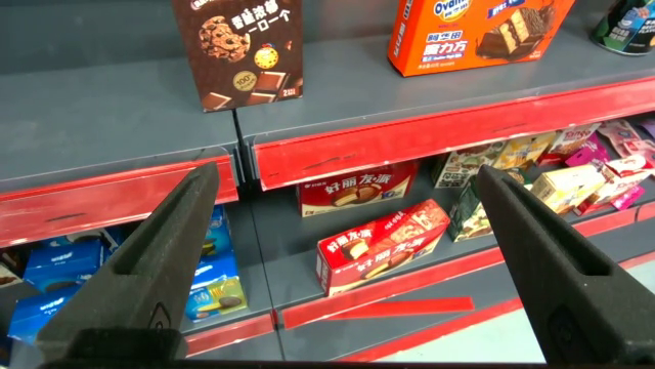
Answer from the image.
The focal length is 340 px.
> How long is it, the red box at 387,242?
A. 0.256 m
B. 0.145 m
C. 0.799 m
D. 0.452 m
A
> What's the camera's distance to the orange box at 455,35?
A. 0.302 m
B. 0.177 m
A
